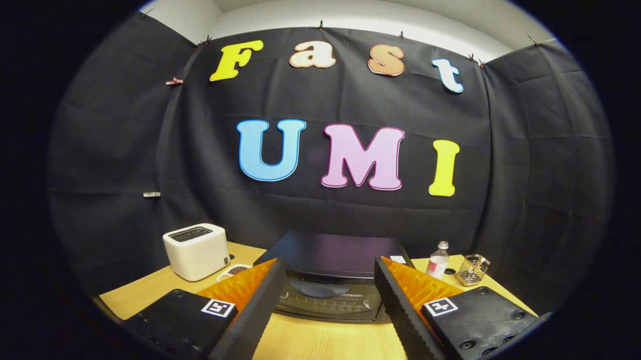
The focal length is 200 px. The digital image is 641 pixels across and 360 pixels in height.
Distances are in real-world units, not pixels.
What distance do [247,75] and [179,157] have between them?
59.3 cm

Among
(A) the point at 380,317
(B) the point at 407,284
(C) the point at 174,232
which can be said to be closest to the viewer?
(B) the point at 407,284

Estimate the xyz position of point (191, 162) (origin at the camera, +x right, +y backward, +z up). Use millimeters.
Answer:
(-638, -817, 99)

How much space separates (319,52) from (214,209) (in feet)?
3.37

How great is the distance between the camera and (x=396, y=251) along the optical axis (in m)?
0.41

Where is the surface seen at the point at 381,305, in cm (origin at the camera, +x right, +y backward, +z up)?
(11.7, -29.7, -28.6)

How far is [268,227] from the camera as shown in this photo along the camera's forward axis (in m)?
0.83

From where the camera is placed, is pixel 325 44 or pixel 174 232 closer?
pixel 174 232

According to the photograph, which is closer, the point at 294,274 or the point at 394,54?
the point at 294,274

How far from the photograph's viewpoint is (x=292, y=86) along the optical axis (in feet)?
2.67

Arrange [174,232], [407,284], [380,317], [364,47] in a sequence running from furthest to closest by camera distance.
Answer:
[364,47] > [174,232] > [380,317] > [407,284]

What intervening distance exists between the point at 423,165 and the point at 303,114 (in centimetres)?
60.6

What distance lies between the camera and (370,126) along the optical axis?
0.82 metres

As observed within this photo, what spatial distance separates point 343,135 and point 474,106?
82.0 cm

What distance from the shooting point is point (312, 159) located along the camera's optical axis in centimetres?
82.6

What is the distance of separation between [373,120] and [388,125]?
0.243 feet

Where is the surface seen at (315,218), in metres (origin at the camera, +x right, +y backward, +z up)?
(-0.022, -0.830, -0.189)

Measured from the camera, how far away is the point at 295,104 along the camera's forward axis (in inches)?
32.25

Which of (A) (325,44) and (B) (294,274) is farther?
(A) (325,44)

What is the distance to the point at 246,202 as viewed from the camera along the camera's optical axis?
2.716 feet

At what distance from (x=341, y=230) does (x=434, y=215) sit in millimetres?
458

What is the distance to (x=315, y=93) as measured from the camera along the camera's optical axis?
81.5cm

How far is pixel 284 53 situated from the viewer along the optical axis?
80.6 centimetres
